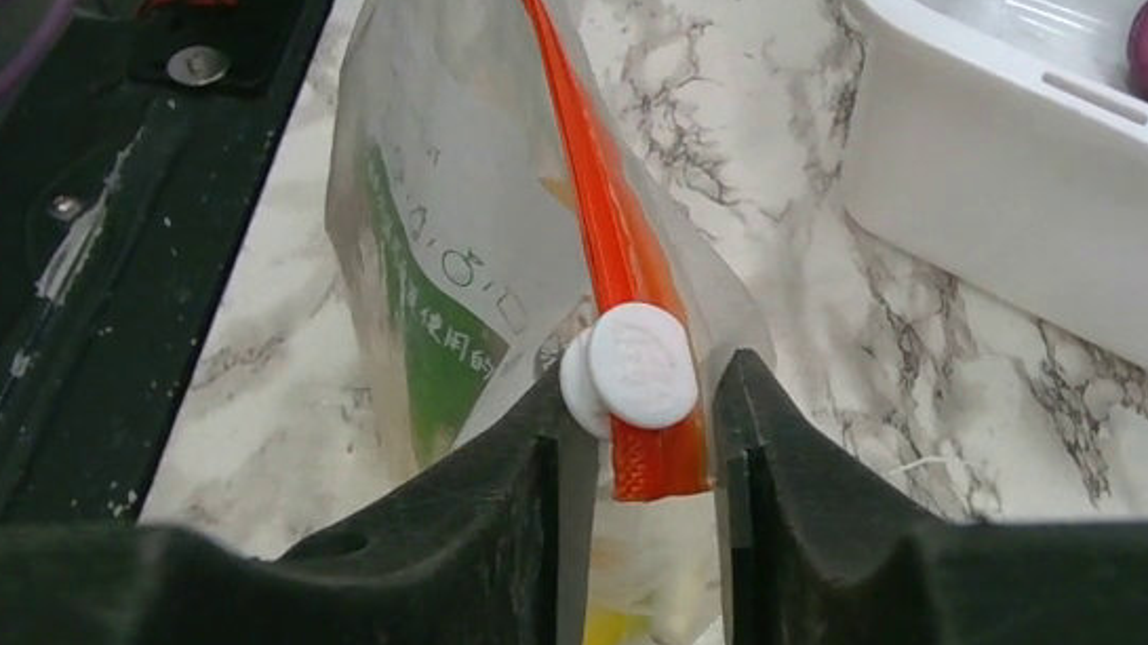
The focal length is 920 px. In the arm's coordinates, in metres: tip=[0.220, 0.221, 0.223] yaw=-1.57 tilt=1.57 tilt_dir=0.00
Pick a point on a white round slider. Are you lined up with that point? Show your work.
White round slider: pixel (645, 365)
Spot straight below the gripper: (657, 363)
Error right in the picture ≈ -0.004 m
Error up in the picture ≈ -0.015 m
Picture right, in the arm's axes = (cos(yaw), sin(yaw)) = (cos(-1.57), sin(-1.57)) = (0.001, -1.000)
Picture up, in the arm's axes = (-sin(yaw), cos(yaw)) = (1.000, 0.001)
Move = error right * picture right + error up * picture up = -0.004 * (0.001, -1.000) + (-0.015) * (1.000, 0.001) = (-0.015, 0.004) m
Target = tip + move = (0.220, 0.221) + (-0.015, 0.004) = (0.205, 0.225) m
Distance to move = sqrt((-0.015)^2 + 0.004^2) = 0.016 m
Lined up (within 0.02 m)? 0.016 < 0.02, so yes
